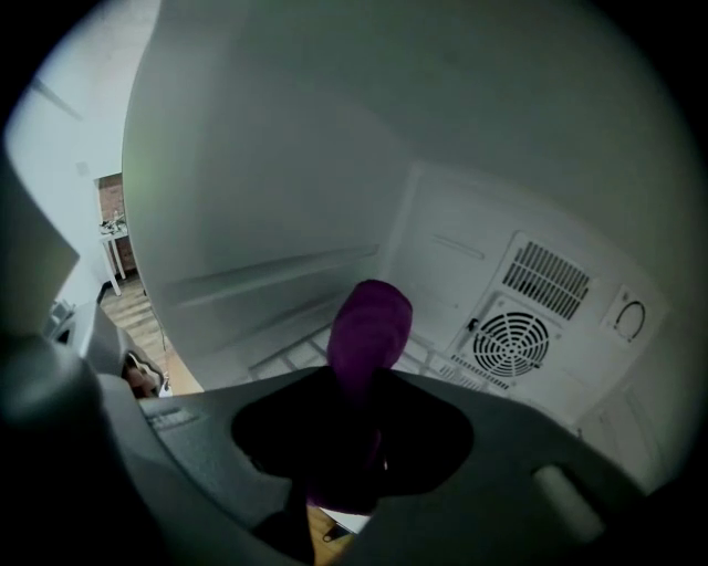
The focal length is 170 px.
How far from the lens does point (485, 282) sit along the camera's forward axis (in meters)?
0.14

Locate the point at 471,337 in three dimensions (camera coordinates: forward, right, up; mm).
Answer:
(158, 129, -62)

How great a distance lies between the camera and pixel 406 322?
0.12m

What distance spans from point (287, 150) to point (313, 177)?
0.02 m

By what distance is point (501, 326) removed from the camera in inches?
5.24

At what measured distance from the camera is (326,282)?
0.472 feet

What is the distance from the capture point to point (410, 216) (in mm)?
172

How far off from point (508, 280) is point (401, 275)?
0.382 feet

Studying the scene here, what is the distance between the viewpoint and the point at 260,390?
0.05 meters

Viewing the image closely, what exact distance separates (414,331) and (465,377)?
86mm

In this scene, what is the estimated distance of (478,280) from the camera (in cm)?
14.9

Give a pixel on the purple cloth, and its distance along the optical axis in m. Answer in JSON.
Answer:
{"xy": [371, 322], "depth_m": 0.109}

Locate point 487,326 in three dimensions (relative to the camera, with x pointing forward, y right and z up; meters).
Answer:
(0.144, 0.137, -0.047)

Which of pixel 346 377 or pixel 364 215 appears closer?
pixel 346 377

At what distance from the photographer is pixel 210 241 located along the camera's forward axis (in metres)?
0.06

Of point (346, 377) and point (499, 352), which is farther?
point (499, 352)

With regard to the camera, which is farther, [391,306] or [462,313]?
[462,313]

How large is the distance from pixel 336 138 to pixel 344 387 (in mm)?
156
